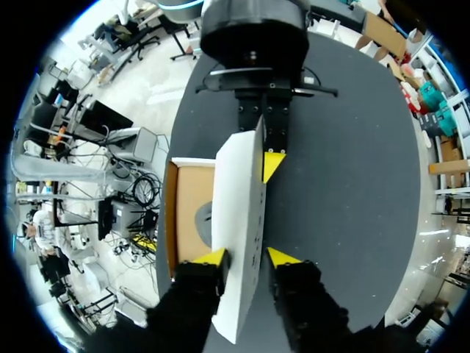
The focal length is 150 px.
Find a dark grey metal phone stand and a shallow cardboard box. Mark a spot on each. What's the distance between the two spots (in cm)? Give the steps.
Dark grey metal phone stand: at (203, 215), depth ≈ 26.4 cm
Shallow cardboard box: at (183, 176), depth ≈ 27.7 cm
Offset in the image plane ≈ 8.2 cm
Depth offset = 27.7 − 26.4 = 1.3 cm
Distance = √(offset in the image plane² + depth offset²) = √(8.2² + 1.3²) = 8.3 cm
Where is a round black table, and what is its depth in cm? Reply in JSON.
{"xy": [344, 184], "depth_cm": 25.7}
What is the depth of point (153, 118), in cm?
113.9
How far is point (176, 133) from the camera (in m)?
0.293
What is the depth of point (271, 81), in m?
0.106
